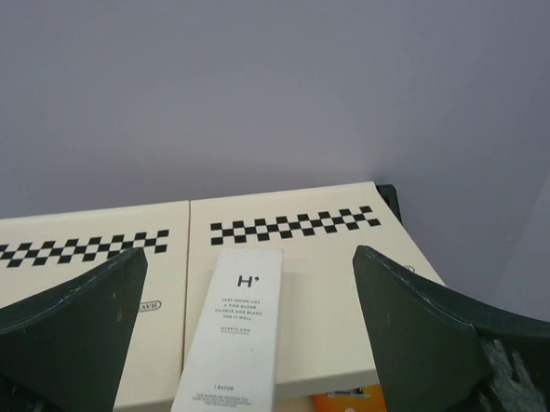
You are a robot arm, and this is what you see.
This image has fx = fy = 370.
Should an alarm that triggers when the orange pack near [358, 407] is right of the gripper in the camera view stay silent?
Answer: no
Would a rule saying the gripper must be to the left of the orange pack, in the camera's view, be satisfied?
Answer: yes
